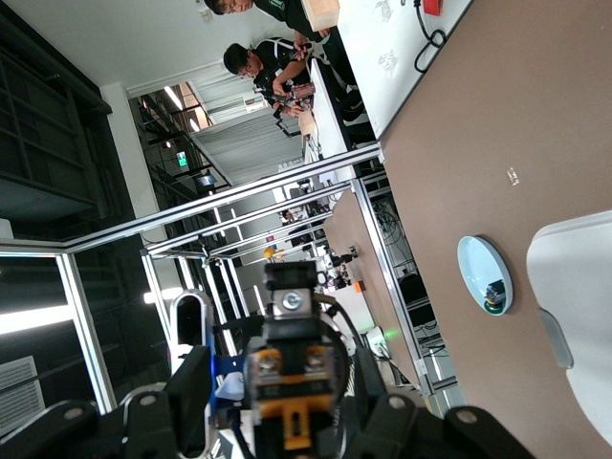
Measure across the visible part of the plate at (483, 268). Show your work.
Actual size ≈ 17.6 cm
Opposite edges: (469, 236), (502, 314)
Apparent size = sqrt((502 - 469)^2 + (314 - 236)^2) = 85 px
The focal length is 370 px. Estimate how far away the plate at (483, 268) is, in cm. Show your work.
Distance from the camera = focal length * actual size / apparent size = 370 * 17.6 / 85 = 76.6 cm
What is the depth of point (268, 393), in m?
0.141
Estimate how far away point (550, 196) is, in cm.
55.7
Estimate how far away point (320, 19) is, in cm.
127.9
